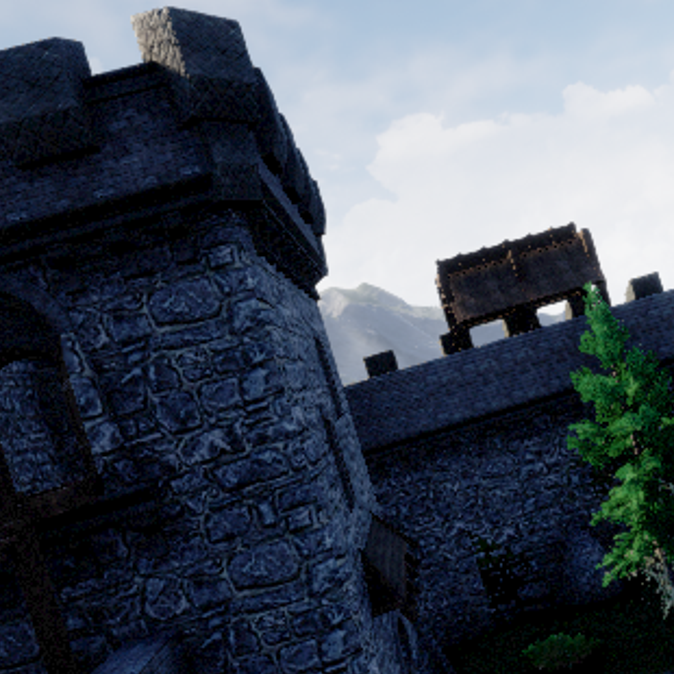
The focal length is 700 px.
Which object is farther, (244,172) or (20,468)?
(20,468)

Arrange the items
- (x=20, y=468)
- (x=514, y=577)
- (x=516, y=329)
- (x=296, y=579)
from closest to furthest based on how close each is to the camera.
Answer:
1. (x=296, y=579)
2. (x=20, y=468)
3. (x=514, y=577)
4. (x=516, y=329)

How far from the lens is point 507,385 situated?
2583 centimetres

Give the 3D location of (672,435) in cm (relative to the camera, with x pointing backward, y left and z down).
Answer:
(-1829, -954, 282)

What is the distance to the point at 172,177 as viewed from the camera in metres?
12.9

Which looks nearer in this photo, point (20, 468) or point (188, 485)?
point (188, 485)

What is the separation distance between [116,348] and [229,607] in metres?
5.06

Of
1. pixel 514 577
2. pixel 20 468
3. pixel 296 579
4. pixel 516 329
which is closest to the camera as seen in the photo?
pixel 296 579

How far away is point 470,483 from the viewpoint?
86.1 feet

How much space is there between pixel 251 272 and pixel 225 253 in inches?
22.1

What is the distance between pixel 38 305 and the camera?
1347cm

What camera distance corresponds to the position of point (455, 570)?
26.1m

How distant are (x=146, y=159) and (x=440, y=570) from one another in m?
19.3

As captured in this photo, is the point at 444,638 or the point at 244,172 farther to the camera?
the point at 444,638

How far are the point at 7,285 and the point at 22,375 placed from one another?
817cm

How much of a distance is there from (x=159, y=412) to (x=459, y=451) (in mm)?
15517

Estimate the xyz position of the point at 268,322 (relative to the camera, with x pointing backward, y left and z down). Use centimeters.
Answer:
(-1333, 116, -22)

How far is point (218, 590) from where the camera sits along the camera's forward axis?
12893 mm

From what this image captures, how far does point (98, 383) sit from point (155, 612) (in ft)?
13.8

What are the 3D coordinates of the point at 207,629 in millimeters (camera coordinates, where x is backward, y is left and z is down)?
(-12877, 2225, 5290)

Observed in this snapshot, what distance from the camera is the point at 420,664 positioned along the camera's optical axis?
18.6 m

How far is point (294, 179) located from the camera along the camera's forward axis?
17.6m

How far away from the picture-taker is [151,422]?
13206mm
